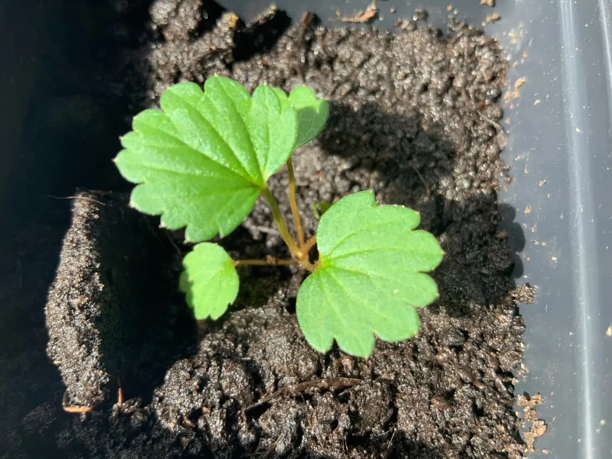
the green leaf located at (206,155) to the small twig located at (306,387) straight line: 3 centimeters
pixel (359,334) to the plant stem located at (294,204) straight line: 2 centimeters
the green leaf located at (206,155) depth (from camera): 8 centimeters
spatial distance the young plant located at (224,187) to pixel (79,153): 3 centimeters
sensor-to-young plant distance: 8 centimeters
